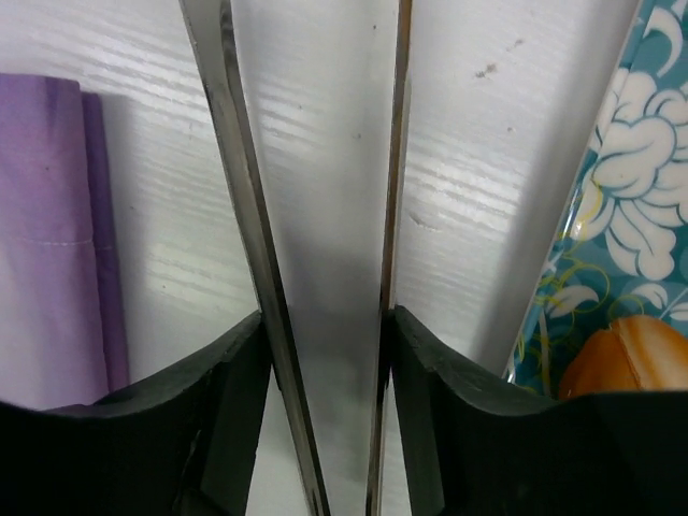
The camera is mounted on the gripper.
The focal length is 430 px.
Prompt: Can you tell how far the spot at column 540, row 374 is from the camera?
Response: Estimated at 150 mm.

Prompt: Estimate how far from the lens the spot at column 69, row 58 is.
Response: Approximately 123 mm.

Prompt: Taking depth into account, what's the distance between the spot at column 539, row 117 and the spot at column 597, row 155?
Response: Straight line: 22 mm.

